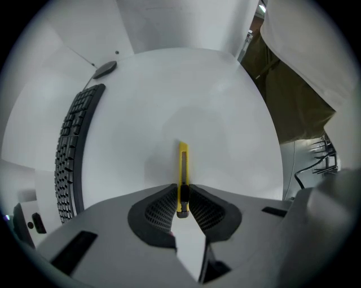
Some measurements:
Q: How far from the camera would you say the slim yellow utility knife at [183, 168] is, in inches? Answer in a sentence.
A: From the look of it, the slim yellow utility knife at [183, 168] is 4.3 in from the camera.
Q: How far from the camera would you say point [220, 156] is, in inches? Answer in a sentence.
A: From the look of it, point [220, 156] is 4.6 in from the camera.
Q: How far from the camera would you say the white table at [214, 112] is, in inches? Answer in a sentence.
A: From the look of it, the white table at [214, 112] is 5.3 in from the camera.
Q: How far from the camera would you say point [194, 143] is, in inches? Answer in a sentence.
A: From the look of it, point [194, 143] is 4.8 in from the camera.
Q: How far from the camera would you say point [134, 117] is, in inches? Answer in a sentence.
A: From the look of it, point [134, 117] is 5.2 in from the camera.
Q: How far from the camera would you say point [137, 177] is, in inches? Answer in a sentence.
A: From the look of it, point [137, 177] is 4.3 in from the camera.
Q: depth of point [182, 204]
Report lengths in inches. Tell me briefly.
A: Measured from the camera, point [182, 204] is 3.9 in away.
